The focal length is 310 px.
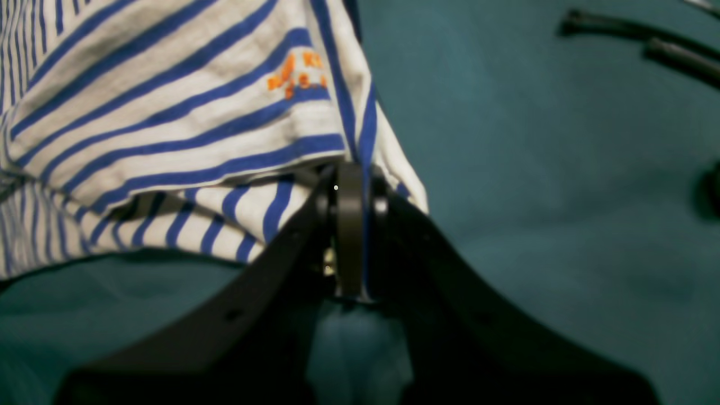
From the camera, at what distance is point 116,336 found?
0.179m

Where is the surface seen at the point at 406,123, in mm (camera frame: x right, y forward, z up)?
(18, 118, 30)

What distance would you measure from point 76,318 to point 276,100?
19.5 cm

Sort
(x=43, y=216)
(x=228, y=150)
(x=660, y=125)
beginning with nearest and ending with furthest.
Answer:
(x=660, y=125) → (x=228, y=150) → (x=43, y=216)

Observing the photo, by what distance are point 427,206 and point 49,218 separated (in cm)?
22.6

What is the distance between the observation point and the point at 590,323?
0.103m

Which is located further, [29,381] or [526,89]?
[29,381]

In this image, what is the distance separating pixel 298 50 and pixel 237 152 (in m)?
0.048

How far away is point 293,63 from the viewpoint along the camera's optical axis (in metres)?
0.123

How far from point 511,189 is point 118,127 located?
17.6 cm

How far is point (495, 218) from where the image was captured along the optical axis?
0.110 m

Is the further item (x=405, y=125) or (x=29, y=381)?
(x=29, y=381)

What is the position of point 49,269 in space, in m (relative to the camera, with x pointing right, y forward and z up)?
(-0.201, 0.196, -0.043)

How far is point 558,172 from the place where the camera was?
0.102 meters

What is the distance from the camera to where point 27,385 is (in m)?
0.213

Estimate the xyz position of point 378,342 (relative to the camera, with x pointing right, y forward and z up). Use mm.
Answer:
(7, 127, -58)

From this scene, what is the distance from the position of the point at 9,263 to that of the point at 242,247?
0.670 ft

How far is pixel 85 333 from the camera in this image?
0.617 feet

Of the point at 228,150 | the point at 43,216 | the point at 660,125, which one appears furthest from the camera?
the point at 43,216

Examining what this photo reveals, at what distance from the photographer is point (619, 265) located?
0.099 m

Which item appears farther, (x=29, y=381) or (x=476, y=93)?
(x=29, y=381)

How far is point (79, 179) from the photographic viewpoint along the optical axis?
6.13 inches

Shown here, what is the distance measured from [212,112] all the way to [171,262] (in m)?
0.085
